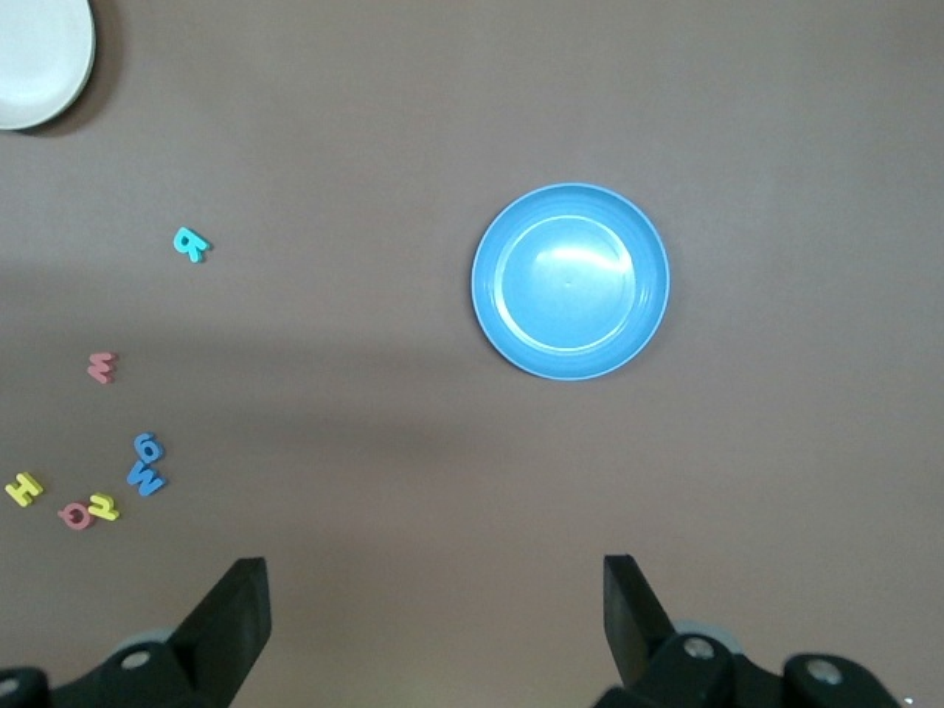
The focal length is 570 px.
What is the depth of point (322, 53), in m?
0.585
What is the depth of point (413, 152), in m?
0.592
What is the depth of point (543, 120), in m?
0.579
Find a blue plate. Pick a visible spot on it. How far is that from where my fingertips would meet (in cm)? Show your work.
Where the fingertips would meet: at (437, 564), depth ≈ 16.4 cm
Blue plate: at (571, 261), depth ≈ 58.8 cm
Forward = object depth - fingertip depth = 58.8 - 16.4 = 42.4 cm
Right of the fingertips ≈ 11.0 cm
Down from the fingertips ≈ -15.7 cm
Total distance = √(forward² + right² + down²) = √(42.4² + 11.0² + (-15.7)²) = 46.5 cm
